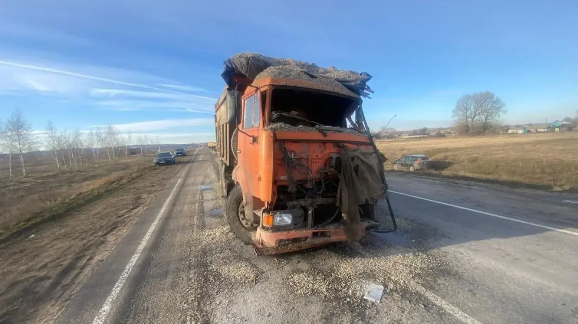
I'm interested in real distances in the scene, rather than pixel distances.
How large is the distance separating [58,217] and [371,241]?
896 cm

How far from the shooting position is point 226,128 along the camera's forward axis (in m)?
7.29

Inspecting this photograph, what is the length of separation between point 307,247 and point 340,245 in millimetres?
1039

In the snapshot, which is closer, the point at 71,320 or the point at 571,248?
the point at 71,320

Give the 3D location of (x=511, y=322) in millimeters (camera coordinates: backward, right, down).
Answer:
(-2555, 2175, 1571)

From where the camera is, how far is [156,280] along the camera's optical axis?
144 inches

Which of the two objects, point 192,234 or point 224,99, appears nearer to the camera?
point 192,234

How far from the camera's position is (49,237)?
601 centimetres

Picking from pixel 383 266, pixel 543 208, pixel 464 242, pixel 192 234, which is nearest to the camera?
pixel 383 266

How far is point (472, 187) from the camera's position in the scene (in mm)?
10273

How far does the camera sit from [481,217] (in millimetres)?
6055

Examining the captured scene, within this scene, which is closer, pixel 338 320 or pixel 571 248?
pixel 338 320

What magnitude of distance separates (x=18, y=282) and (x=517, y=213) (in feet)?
31.9

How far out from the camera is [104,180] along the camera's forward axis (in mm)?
18266

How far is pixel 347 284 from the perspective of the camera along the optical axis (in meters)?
3.36

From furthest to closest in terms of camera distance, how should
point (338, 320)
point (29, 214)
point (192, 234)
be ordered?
1. point (29, 214)
2. point (192, 234)
3. point (338, 320)

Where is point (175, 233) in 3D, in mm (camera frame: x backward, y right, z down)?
(-5711, -2476, 1556)

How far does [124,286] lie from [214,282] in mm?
1221

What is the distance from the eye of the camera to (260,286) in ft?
11.1

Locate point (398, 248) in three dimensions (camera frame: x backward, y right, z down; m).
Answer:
(-4.40, 1.84, 1.46)

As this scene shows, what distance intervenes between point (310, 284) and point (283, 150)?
178 centimetres

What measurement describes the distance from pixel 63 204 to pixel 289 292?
34.3ft

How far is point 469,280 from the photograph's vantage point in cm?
336
